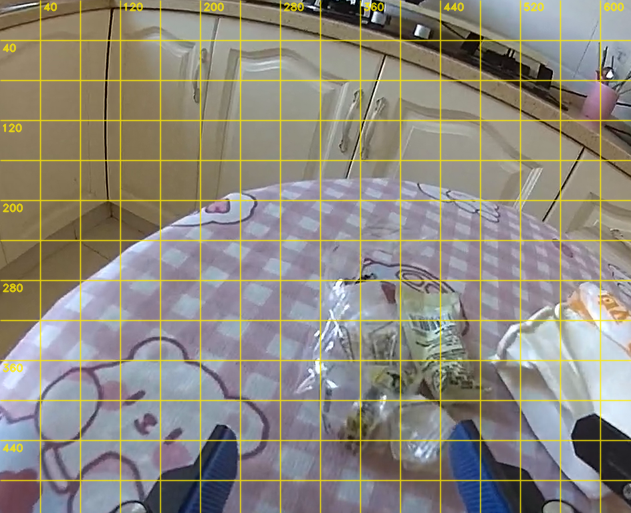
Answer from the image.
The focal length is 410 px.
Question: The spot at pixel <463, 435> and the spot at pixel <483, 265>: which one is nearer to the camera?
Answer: The spot at pixel <463, 435>

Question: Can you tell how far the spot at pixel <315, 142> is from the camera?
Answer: About 34.5 in

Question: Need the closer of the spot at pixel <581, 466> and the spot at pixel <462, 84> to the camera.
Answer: The spot at pixel <581, 466>

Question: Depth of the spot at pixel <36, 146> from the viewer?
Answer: About 36.4 in

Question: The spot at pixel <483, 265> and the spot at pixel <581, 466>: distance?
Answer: About 6.2 in

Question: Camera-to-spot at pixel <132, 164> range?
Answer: About 46.2 in

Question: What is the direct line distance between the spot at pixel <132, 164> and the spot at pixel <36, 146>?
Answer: About 12.7 in

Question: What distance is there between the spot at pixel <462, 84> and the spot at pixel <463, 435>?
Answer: About 28.2 in

